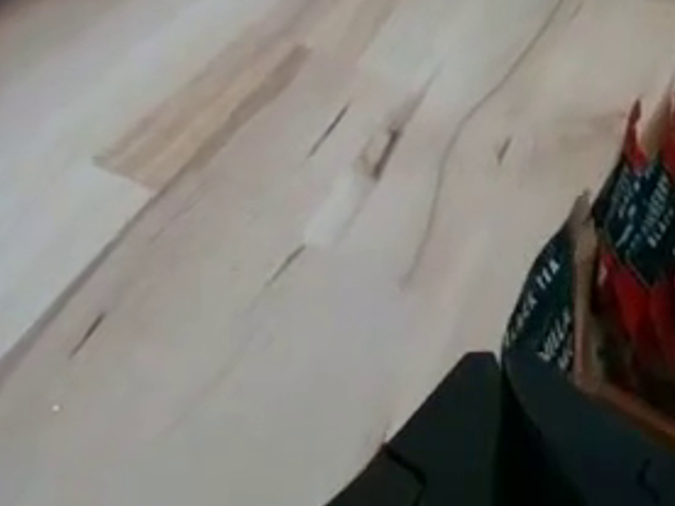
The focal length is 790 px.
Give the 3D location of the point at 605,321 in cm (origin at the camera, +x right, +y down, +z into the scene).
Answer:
(5.5, 1.4, 15.7)

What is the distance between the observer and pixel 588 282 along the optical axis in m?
0.159

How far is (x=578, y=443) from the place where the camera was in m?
0.074

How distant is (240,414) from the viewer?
0.201 meters

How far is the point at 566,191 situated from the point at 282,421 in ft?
0.437

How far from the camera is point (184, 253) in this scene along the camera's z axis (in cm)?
23.0

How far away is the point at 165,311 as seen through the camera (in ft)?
0.712

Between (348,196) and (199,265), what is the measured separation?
0.176 ft

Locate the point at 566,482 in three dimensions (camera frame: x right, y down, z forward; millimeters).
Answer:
(20, 20, 69)

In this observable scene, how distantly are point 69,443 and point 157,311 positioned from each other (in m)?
0.041

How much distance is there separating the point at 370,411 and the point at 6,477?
0.085 m

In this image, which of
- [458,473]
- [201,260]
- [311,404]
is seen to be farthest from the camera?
[201,260]

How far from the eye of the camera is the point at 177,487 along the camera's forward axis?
187 mm

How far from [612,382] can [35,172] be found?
0.173 meters

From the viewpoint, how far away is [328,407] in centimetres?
20.5

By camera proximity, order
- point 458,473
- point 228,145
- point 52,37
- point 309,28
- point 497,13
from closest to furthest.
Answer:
1. point 458,473
2. point 228,145
3. point 52,37
4. point 309,28
5. point 497,13

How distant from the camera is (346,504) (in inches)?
2.59

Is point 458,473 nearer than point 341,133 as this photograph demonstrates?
Yes

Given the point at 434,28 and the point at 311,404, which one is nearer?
the point at 311,404

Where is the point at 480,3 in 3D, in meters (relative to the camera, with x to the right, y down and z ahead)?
(0.063, -0.108, 0.340)

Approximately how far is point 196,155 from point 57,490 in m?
0.112

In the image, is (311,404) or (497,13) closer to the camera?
(311,404)

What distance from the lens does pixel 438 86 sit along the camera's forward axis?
0.976 ft
